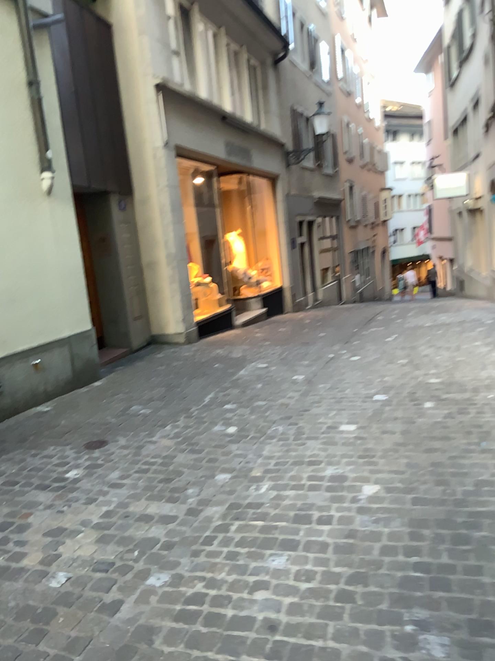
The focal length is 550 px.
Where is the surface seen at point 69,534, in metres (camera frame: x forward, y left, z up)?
(2.64, 0.85, -1.01)

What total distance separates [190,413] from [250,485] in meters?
1.46

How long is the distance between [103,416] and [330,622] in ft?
9.68

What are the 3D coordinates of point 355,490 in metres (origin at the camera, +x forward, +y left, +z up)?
(2.80, -0.56, -0.85)

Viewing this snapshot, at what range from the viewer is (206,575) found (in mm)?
2227

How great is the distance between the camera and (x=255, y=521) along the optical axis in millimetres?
2619

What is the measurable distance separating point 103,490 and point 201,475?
56cm

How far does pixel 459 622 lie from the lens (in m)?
1.81

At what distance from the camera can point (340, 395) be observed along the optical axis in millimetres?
4547

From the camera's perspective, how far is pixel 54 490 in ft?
10.3

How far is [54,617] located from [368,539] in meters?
1.28

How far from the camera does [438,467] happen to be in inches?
116

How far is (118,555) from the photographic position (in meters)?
2.44

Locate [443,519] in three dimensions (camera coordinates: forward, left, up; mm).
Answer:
(2436, -873, -866)

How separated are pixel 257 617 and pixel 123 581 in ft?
2.03

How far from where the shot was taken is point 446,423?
3592 millimetres

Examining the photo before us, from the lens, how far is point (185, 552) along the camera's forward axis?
7.92 feet
